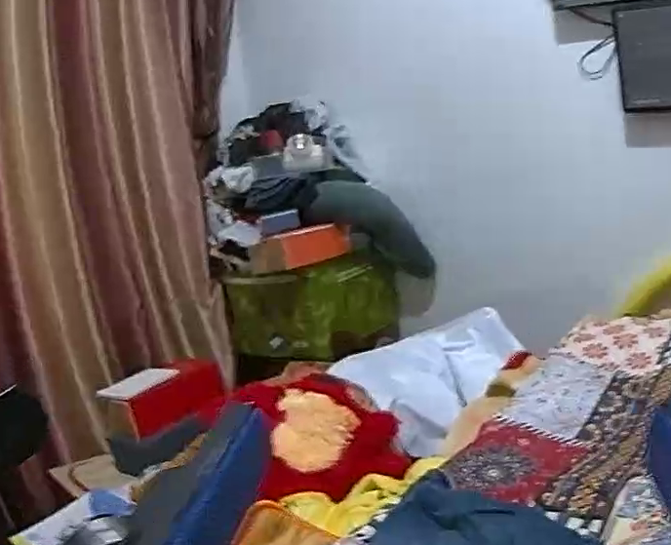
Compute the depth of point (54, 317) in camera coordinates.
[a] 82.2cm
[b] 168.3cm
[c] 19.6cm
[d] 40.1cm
b
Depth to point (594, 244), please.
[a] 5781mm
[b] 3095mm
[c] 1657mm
c
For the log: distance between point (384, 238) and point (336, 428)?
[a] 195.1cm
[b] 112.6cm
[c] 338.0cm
b
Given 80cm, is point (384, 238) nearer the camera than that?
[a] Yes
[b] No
b
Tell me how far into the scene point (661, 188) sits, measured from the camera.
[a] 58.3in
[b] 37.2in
a
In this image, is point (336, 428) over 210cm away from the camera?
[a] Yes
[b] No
b
